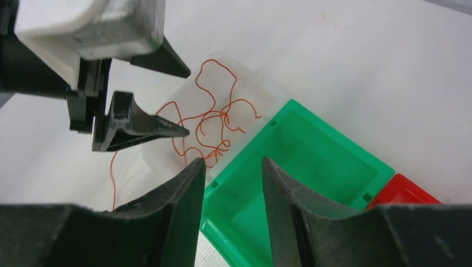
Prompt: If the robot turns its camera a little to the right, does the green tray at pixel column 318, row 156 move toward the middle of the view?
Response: yes

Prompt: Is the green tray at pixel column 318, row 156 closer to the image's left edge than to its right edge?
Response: no

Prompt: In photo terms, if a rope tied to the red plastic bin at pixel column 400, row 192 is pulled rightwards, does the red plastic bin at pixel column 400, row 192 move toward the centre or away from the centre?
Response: away from the centre

